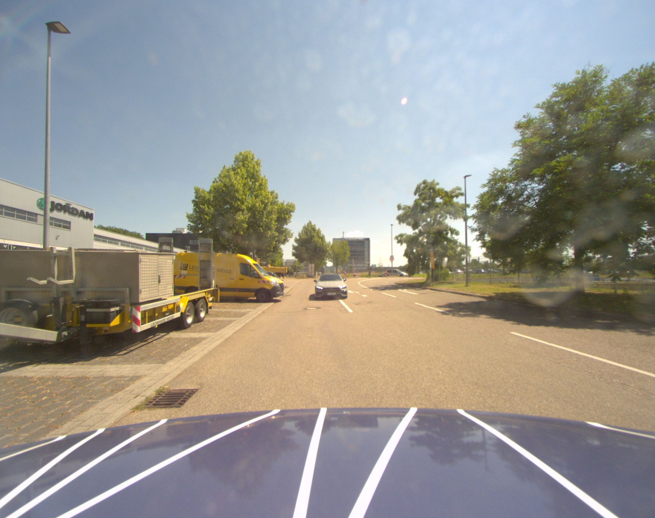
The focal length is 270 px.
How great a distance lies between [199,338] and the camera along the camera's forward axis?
22.4 ft

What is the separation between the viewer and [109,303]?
16.3 feet

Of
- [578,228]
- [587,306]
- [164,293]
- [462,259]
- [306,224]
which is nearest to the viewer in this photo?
[164,293]

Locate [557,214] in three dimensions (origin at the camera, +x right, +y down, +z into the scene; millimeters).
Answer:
(7635, -1452, 9060)

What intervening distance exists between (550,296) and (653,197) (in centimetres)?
532

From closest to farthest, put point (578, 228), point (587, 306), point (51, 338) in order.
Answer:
point (51, 338), point (587, 306), point (578, 228)

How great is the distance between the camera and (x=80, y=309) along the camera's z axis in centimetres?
472

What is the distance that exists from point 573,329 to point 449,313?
11.1 ft

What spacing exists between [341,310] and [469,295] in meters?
7.23

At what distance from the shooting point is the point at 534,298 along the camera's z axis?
11170 millimetres

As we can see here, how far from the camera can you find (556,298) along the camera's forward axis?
35.3 ft

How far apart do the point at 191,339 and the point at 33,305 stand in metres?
2.97

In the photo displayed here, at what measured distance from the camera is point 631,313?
7.73 m

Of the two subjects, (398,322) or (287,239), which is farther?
(287,239)

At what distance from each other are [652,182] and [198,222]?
18748 millimetres

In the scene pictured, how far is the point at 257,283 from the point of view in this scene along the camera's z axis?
1393cm

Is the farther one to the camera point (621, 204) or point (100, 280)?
point (621, 204)

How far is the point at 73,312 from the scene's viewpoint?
486 cm

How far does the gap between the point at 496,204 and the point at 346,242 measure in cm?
5403

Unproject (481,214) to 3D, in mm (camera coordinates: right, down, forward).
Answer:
(6467, -1834, 11453)

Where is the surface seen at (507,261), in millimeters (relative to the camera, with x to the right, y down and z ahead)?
(8503, 134, 12725)

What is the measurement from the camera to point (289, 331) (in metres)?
7.66

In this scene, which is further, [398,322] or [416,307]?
[416,307]
